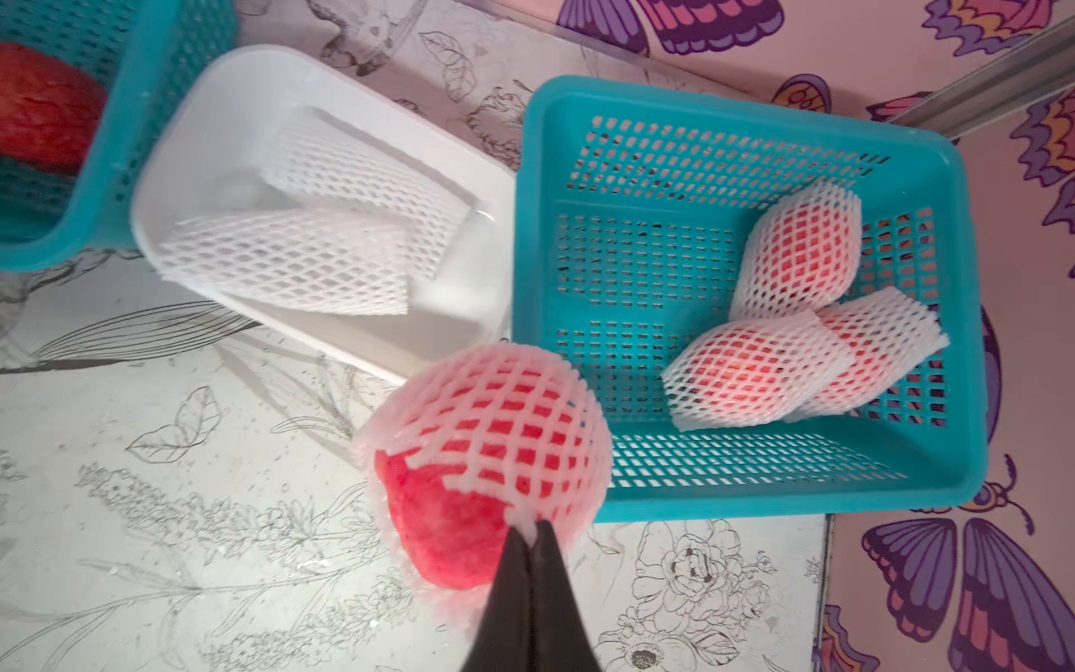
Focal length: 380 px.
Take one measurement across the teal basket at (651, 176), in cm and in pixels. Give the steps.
Real size ≈ 26.0 cm
Edges: (739, 102), (755, 514)
Size in pixels = √((755 - 739)² + (514 - 102)²) = 412 px
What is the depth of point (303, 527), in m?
0.29
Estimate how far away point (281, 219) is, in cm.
24.6
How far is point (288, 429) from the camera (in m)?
0.30
